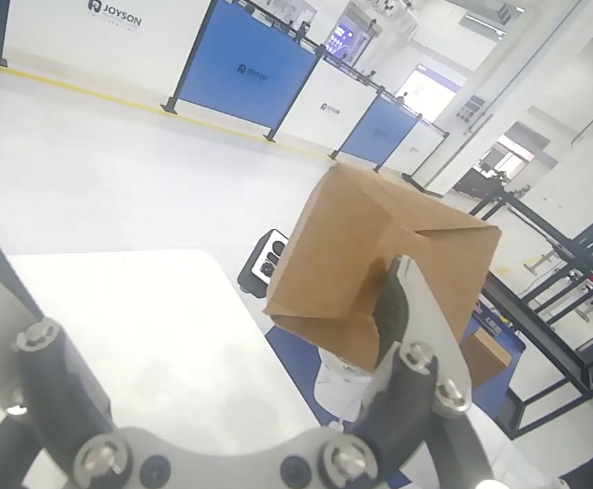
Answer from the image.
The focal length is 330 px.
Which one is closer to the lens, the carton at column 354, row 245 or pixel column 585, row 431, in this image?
the carton at column 354, row 245

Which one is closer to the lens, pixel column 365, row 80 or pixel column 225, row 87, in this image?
pixel column 225, row 87

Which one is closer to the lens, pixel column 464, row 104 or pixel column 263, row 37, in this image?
pixel column 263, row 37

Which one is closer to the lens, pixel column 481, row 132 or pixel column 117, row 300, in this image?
pixel column 117, row 300

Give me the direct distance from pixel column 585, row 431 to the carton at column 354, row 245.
433 centimetres

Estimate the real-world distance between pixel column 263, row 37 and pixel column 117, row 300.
332 centimetres

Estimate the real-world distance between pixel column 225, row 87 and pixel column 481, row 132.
446 centimetres

